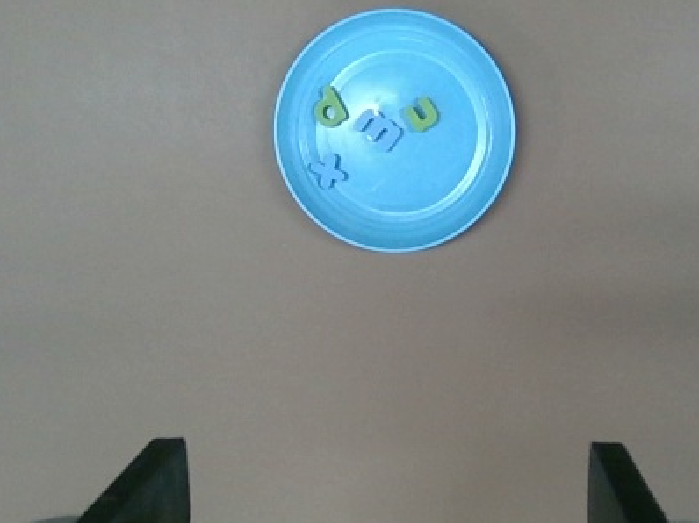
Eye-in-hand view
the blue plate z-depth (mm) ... 579
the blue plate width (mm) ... 199
